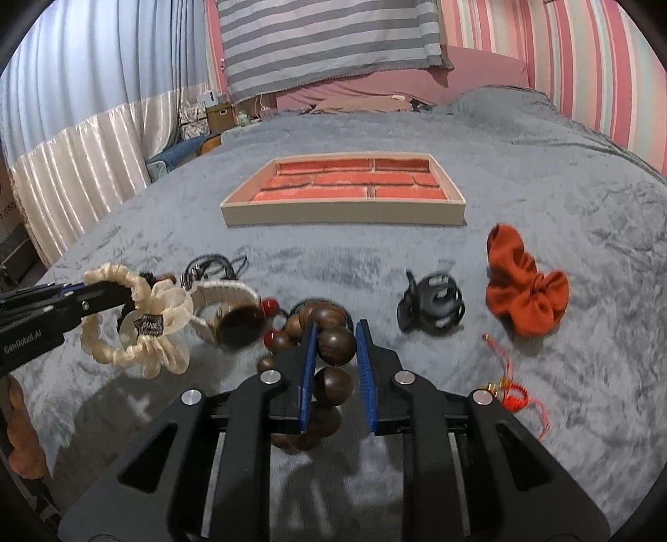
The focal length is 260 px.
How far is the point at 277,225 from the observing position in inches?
13.13

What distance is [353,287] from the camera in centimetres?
23.4

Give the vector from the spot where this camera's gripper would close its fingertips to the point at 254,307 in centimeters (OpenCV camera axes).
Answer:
(-6.2, -0.4, 6.0)

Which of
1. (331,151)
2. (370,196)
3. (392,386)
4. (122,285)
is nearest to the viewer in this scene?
(392,386)

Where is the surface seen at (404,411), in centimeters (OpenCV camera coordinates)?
(2.0, 4.2, 6.4)

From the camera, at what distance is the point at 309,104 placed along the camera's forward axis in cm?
169.1

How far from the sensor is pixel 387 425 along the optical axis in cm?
6.1

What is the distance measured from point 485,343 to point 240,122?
95.22 inches

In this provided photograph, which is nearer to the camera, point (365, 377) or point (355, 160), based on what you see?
point (365, 377)

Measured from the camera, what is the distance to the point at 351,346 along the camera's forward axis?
0.11 metres

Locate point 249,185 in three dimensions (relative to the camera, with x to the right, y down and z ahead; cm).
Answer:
(-14.6, -13.8, 41.5)

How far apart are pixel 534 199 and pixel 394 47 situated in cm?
170.3

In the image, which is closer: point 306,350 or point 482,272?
point 306,350

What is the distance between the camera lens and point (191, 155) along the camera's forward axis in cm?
167.2

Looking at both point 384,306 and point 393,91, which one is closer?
point 384,306

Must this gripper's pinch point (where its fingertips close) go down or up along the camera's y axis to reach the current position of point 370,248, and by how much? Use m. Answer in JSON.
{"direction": "up", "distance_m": 0.055}

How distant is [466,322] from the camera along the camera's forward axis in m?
0.19

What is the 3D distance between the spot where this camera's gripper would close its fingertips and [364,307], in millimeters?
89

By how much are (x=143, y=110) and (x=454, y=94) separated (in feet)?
7.59

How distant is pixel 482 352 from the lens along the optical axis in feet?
0.54

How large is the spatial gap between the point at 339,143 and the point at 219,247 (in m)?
0.55

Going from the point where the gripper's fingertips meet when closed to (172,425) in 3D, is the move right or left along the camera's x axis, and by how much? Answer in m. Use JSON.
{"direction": "left", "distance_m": 0.044}

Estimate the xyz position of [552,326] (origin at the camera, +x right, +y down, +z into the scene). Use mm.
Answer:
(163, 46, 137)

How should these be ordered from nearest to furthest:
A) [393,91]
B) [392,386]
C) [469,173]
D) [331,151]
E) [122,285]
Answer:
[392,386] < [122,285] < [469,173] < [331,151] < [393,91]

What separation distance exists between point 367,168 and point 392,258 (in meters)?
0.30

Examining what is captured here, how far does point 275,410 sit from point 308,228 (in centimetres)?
27.2

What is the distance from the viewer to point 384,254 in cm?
26.7
